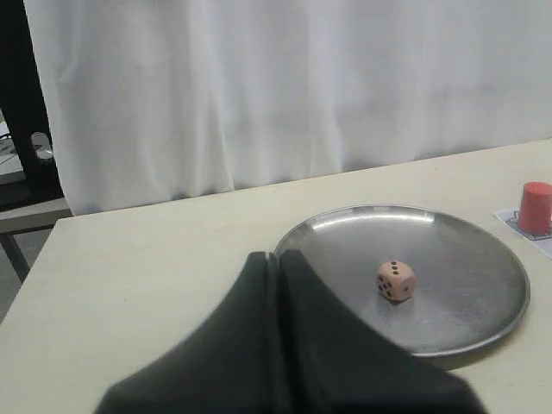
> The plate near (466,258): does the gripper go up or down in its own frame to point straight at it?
down
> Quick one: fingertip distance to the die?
307 millimetres
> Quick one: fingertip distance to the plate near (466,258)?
401 millimetres
